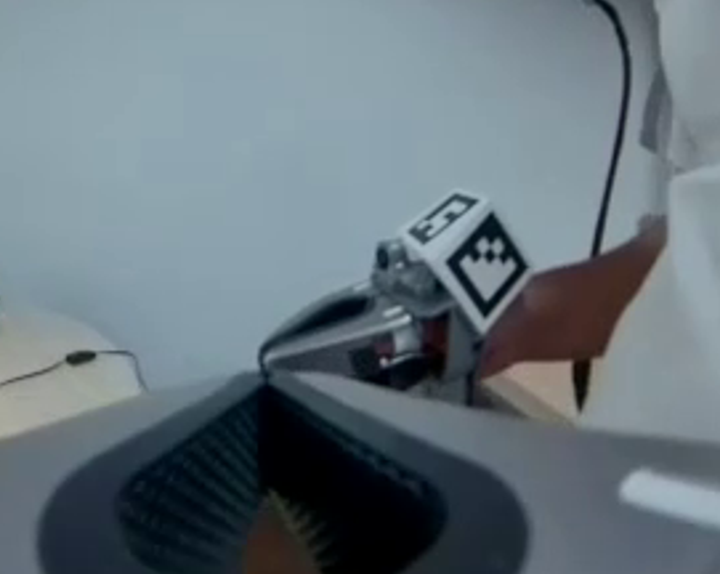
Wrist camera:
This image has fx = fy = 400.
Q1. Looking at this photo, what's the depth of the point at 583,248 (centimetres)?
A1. About 163.5cm.

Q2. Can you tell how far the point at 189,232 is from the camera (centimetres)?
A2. About 112.3cm.

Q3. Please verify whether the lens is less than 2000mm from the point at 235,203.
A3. Yes.

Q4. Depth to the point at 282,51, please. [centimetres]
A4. About 106.4cm.

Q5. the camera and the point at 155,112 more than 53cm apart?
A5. Yes.

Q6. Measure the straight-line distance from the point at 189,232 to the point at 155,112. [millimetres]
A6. About 385mm.

